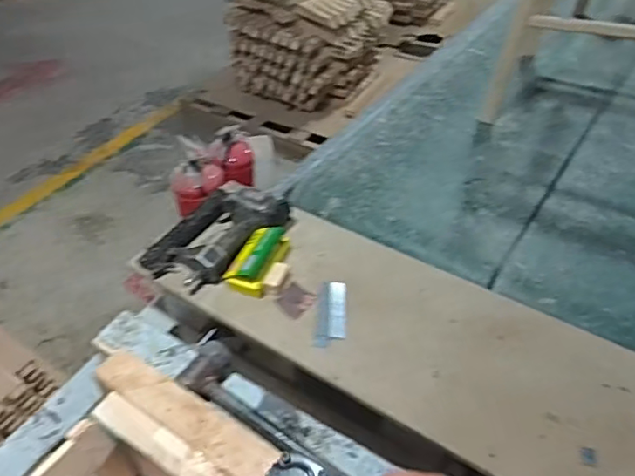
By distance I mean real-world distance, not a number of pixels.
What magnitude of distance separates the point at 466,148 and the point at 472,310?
0.677 meters

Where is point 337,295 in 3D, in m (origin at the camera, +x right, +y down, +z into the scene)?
(0.031, 0.089, 0.884)

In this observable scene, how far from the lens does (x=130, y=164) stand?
100.52 inches

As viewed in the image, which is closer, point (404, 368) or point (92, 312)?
point (404, 368)

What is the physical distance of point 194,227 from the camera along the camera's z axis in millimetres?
995

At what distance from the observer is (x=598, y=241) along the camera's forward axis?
1184mm

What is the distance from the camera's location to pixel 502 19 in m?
1.945

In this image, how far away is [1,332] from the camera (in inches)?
61.44

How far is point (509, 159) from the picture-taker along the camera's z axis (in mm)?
1408

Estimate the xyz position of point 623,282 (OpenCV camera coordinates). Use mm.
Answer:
(578, 83, 1092)

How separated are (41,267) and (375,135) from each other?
1414mm

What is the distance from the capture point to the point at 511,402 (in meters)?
0.770

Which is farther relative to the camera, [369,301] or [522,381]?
[369,301]

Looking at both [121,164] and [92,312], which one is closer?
[92,312]

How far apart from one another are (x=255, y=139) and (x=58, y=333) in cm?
93.5

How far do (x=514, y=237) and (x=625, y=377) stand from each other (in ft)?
1.492

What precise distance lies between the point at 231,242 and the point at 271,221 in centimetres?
9.8

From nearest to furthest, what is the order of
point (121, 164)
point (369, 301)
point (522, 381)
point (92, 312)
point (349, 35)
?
point (522, 381) → point (369, 301) → point (92, 312) → point (349, 35) → point (121, 164)

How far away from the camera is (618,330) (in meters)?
1.032

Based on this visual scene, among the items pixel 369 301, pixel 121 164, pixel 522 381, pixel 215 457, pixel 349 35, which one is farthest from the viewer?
pixel 121 164

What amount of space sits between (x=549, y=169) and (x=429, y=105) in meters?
0.386

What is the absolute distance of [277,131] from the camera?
2583 millimetres

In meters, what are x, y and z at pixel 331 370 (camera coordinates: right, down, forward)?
(0.020, 0.187, 0.801)
